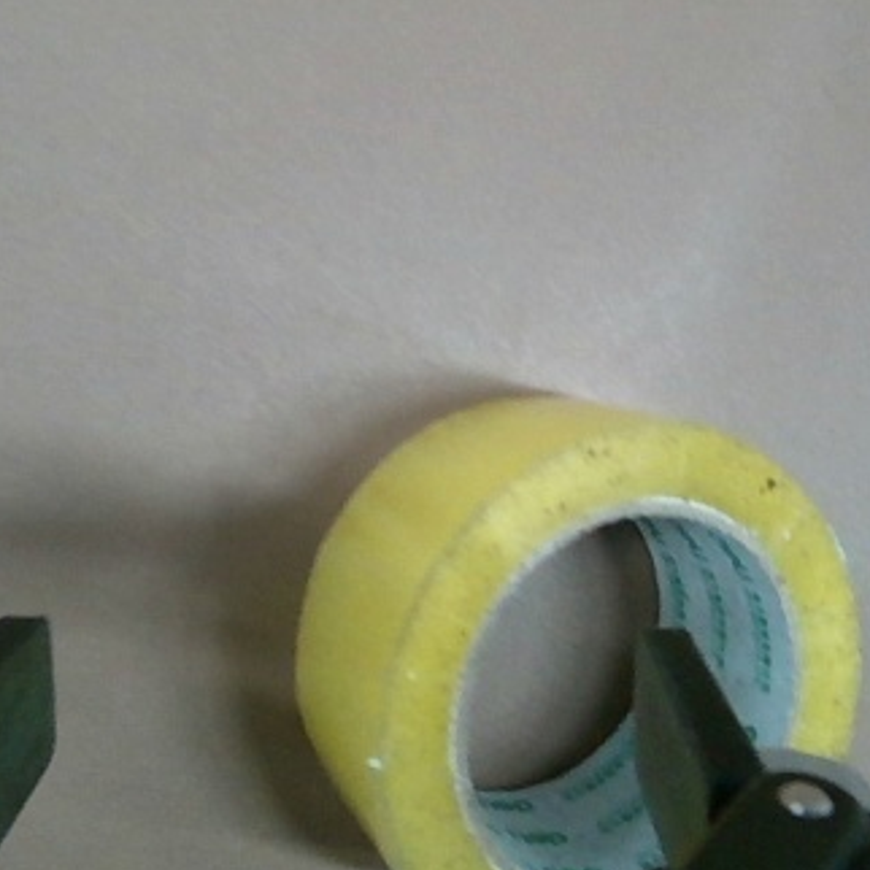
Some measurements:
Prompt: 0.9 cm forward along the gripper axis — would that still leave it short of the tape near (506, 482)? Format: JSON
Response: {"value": true}

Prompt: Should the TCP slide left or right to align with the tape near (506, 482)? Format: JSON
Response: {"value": "right"}

